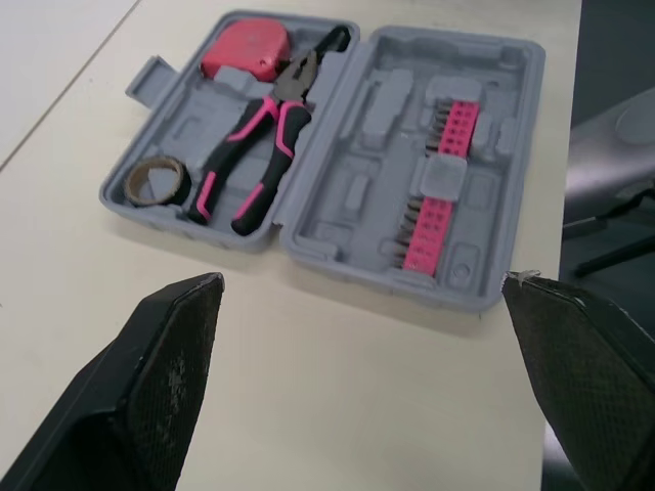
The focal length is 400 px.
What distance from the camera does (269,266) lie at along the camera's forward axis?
0.753 feet

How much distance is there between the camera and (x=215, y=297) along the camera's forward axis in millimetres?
93

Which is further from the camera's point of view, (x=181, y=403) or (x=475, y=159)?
(x=475, y=159)

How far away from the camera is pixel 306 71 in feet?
0.936

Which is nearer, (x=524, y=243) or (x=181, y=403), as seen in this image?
(x=181, y=403)

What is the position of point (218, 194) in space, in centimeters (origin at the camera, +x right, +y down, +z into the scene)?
(-6.8, -3.3, 24.9)

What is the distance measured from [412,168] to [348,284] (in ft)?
0.266

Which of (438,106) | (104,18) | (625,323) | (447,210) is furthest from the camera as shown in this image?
(104,18)

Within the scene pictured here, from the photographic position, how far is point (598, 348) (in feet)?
0.220

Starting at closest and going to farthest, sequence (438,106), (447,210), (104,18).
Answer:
1. (447,210)
2. (438,106)
3. (104,18)

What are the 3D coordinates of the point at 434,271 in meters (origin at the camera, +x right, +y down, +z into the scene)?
(0.054, 0.012, 0.208)

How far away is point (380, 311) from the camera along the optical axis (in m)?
0.210

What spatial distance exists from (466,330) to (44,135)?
33.1 cm

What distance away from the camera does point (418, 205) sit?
0.222 metres

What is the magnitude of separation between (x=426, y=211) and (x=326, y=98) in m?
0.108

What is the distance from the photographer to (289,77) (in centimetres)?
28.5

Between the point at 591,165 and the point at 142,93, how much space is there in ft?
1.239

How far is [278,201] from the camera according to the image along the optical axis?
0.760ft

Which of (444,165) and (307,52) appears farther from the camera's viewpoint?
(307,52)

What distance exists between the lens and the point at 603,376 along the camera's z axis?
6.6cm

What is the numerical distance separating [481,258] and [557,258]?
0.041 m

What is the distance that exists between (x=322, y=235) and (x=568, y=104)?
0.184m

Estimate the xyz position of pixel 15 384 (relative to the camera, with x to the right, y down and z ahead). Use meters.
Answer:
(-0.170, 0.073, 0.218)
